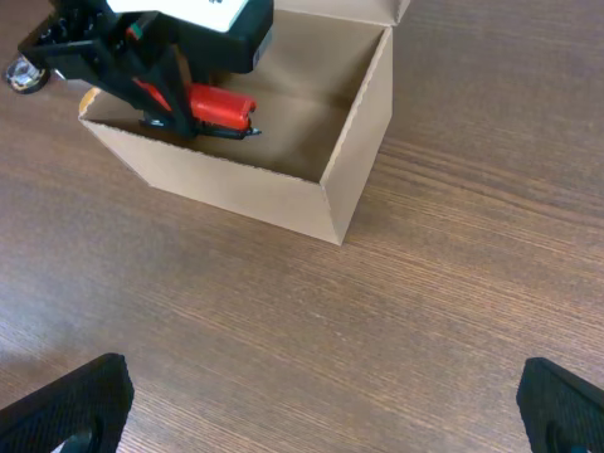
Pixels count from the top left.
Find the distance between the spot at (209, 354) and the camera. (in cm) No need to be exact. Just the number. 32
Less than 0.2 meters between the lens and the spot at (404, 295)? nope
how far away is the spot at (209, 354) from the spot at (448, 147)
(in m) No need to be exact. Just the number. 0.26
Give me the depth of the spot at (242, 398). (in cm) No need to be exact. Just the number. 30
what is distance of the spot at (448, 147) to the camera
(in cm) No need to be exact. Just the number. 35
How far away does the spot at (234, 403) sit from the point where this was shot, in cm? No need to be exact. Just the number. 30
